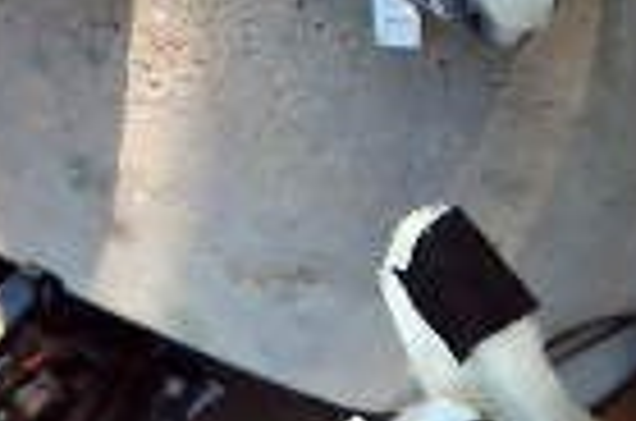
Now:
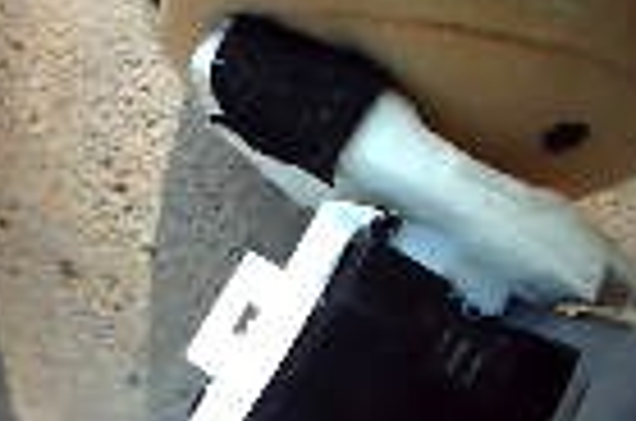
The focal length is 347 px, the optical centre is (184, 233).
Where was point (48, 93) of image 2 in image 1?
out of view
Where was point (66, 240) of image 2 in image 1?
out of view
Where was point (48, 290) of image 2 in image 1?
out of view
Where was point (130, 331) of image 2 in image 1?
out of view
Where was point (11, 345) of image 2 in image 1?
out of view
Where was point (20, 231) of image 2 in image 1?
out of view
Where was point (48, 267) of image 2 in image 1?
out of view
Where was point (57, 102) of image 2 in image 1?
out of view
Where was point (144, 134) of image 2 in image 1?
out of view
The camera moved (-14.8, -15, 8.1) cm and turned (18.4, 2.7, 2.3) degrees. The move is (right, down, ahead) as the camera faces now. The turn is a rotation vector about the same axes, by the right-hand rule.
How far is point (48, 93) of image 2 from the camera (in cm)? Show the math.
In image 1: out of view, so can't triangulate
Depth by eye ≈ 11.2 cm
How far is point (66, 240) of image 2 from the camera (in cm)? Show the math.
In image 1: out of view, so can't triangulate
Depth by eye ≈ 12.5 cm
